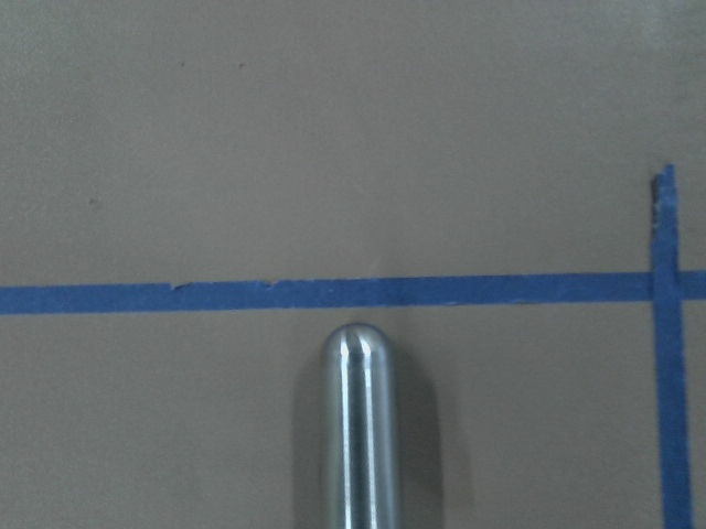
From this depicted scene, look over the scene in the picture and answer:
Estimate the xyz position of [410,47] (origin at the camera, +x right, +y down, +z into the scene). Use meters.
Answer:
(0.020, -0.077, 0.179)

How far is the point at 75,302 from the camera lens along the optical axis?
173mm

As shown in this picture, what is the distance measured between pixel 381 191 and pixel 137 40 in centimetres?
10.4

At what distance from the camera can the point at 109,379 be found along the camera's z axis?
17.0cm

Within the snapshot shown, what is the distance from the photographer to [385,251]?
171 mm

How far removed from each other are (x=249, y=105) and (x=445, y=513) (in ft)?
0.490

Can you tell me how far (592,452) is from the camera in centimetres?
16.1

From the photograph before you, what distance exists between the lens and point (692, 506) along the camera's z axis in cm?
15.8

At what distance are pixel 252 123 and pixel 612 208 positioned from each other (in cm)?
12.5

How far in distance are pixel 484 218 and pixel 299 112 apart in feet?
0.239

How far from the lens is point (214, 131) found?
0.585 feet

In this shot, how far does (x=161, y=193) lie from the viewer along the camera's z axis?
0.177m

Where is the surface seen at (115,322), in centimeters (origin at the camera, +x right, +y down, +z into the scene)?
(-8.0, 1.8, 17.2)

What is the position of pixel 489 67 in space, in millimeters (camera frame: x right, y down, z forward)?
(47, -69, 177)

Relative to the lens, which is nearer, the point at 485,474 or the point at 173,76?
the point at 485,474

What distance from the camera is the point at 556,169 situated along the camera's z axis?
0.173m

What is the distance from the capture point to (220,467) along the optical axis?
0.166m

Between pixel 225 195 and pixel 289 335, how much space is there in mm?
53

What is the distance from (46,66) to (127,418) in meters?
0.128
